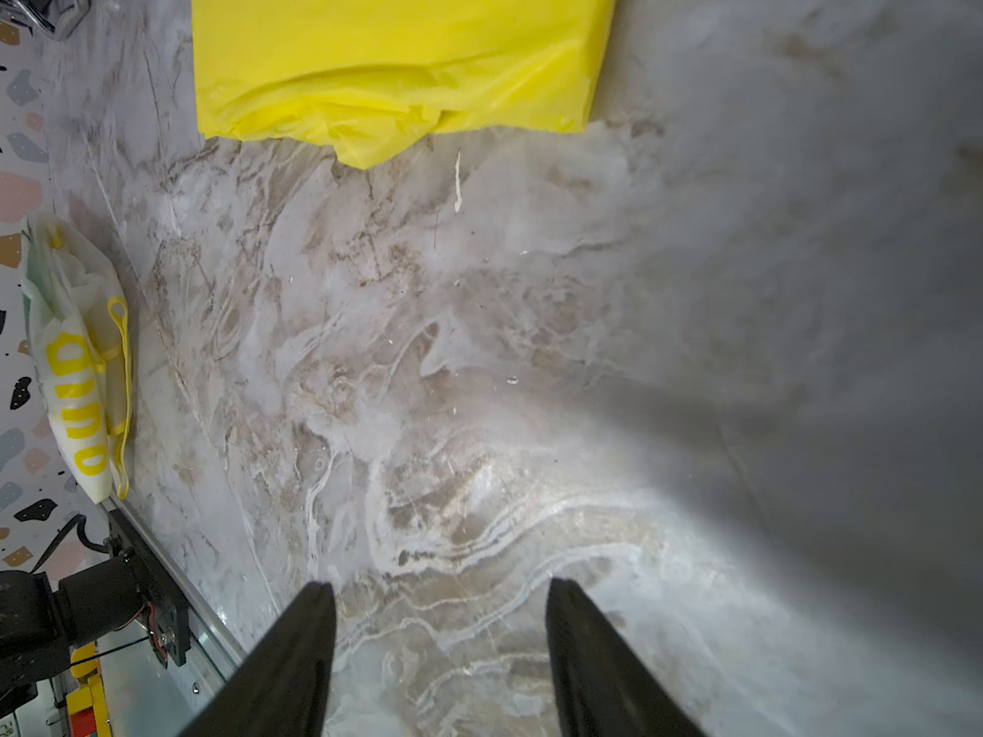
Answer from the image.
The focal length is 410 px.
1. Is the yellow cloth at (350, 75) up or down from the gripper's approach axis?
up
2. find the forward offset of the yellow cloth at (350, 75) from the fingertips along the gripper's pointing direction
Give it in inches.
4 in
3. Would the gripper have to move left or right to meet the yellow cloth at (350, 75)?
left
